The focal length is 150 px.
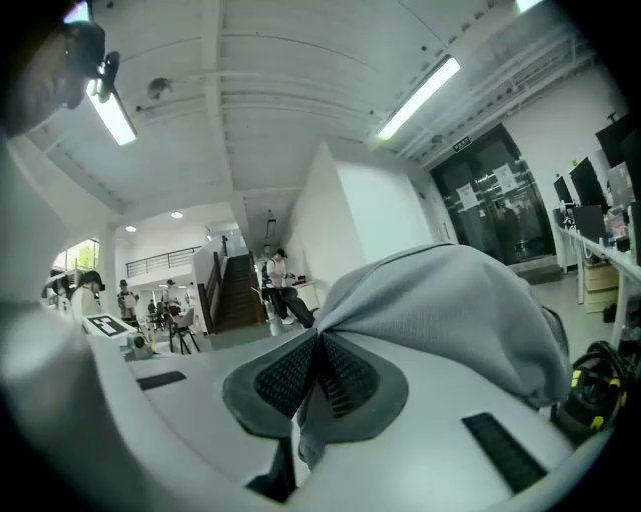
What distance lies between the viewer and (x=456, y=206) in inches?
97.72

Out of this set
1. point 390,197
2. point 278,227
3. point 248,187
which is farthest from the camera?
point 278,227

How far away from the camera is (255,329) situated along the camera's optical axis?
3.105 metres

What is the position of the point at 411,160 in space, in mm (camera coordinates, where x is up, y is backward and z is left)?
(2002, -2603, -1920)

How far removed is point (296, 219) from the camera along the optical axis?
11.576 ft

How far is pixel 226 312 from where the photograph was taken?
3977 millimetres

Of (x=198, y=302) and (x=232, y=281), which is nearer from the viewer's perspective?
(x=198, y=302)

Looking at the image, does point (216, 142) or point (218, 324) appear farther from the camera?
point (218, 324)

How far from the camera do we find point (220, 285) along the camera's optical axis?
4.956 metres

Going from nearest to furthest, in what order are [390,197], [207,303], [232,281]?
[390,197], [207,303], [232,281]

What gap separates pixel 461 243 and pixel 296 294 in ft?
11.345

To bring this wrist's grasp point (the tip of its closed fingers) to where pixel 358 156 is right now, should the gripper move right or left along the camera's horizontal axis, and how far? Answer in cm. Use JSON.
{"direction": "right", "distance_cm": 55.1}

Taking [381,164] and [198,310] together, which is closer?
[381,164]

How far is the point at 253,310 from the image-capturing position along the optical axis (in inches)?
161.79

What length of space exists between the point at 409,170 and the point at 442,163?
39.07 inches

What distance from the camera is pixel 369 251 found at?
5.213ft

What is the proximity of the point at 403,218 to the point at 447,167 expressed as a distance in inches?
84.05

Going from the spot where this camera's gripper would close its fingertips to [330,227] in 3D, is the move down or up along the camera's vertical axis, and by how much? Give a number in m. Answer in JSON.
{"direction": "up", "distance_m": 0.446}

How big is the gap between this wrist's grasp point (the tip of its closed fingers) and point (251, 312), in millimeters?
4682

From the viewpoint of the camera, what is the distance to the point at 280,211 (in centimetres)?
377.0

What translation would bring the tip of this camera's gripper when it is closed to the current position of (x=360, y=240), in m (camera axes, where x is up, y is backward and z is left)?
(0.209, -1.474, -0.433)

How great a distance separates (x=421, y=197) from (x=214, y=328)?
224.54 inches

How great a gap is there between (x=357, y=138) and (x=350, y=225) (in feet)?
4.854

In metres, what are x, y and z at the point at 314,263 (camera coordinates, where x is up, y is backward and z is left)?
(-0.168, -2.963, 0.102)

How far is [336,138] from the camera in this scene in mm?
1854

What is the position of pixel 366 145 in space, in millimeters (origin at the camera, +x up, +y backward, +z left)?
(1741, -2035, -727)

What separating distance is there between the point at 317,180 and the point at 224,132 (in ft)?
4.646
